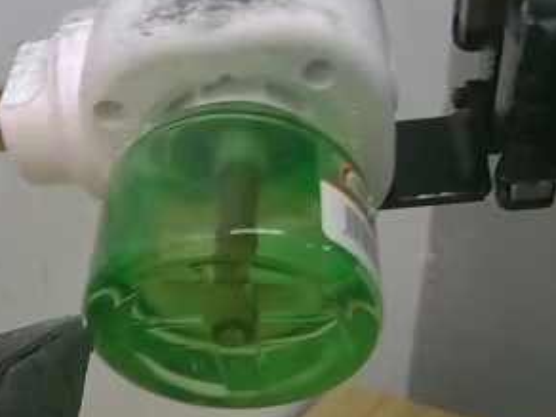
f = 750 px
**Question:** Relative to the camera, is the point at [269, 193] nearer than the point at [490, 172]? Reply YES or NO.
**Answer:** YES

**Question:** i need the depth for the point at [381, 88]
[mm] A rough figure will do.
**Answer:** around 110 mm

**Question:** how far away is the point at [128, 349] from the camera in this shot
[mm] A rough figure will do.
**Answer:** around 106 mm

